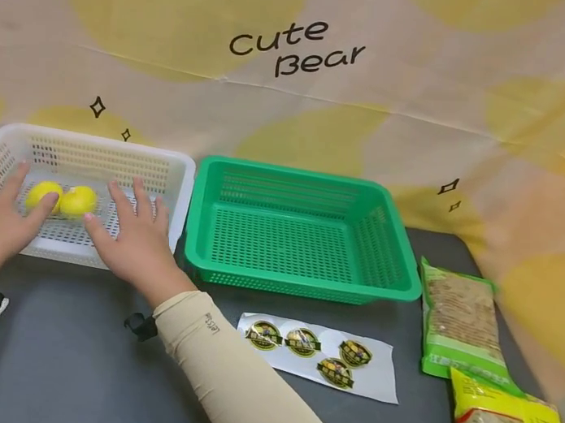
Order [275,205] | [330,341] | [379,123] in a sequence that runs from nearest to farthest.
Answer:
[330,341], [379,123], [275,205]

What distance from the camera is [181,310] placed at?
1.285ft

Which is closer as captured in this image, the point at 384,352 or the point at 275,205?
the point at 384,352

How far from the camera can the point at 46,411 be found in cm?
40.3

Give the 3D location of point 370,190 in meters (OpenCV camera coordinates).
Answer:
(0.155, -0.042, 0.749)

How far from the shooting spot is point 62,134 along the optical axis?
2.013 feet

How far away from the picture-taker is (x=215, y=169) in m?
0.67

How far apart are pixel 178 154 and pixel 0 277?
1.194 ft

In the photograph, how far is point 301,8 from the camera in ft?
1.69

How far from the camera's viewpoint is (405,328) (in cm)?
67.7

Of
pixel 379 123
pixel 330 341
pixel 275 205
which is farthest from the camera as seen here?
pixel 275 205

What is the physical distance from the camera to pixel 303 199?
2.537ft

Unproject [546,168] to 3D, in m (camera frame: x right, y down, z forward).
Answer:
(0.409, -0.076, 0.715)

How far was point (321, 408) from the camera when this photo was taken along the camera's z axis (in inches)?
21.42

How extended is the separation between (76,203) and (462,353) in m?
0.66

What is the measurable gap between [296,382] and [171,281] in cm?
26.6

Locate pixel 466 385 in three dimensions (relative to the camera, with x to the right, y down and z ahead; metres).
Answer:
(0.249, 0.270, 0.595)

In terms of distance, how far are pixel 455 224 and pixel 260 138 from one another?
0.46 metres

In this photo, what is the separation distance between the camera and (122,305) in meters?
0.50

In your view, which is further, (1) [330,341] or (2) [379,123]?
(2) [379,123]

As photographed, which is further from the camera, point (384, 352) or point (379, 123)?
point (379, 123)

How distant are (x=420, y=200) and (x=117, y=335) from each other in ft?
2.04

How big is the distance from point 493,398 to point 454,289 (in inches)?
7.77
